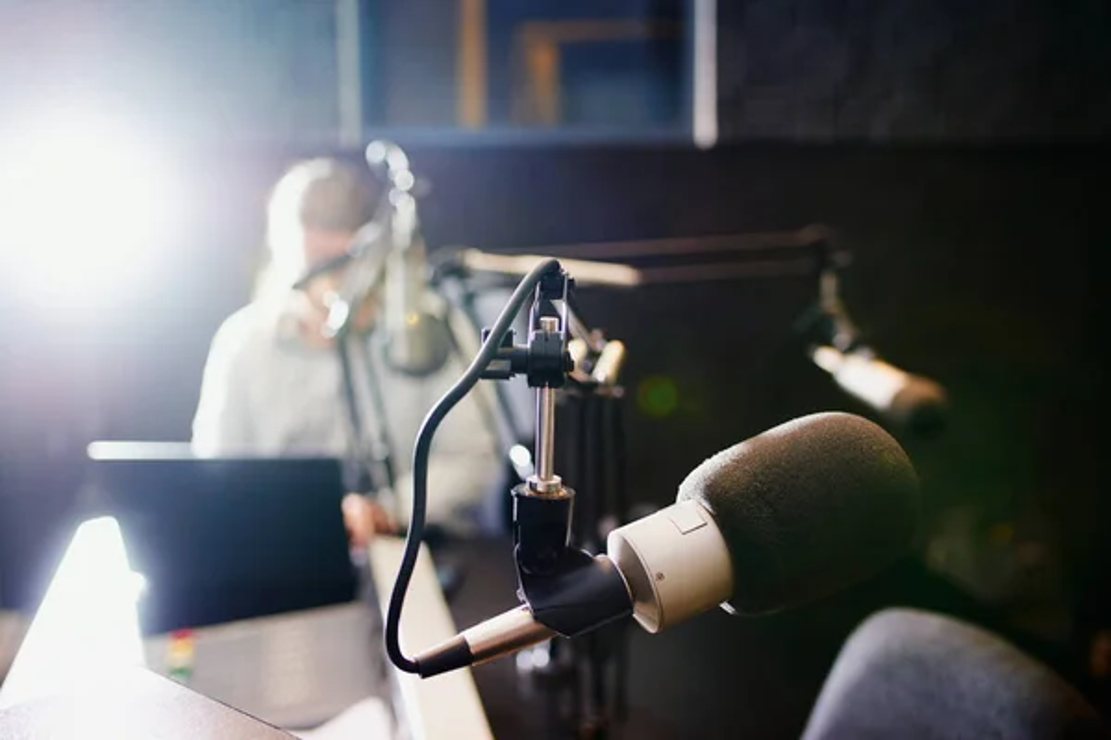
Tell me if the open laptop would slide into a 50 cm opening without touching the sides.
Yep
Could you estimate how far the open laptop is from the camera? In cm, please.
About 155 cm
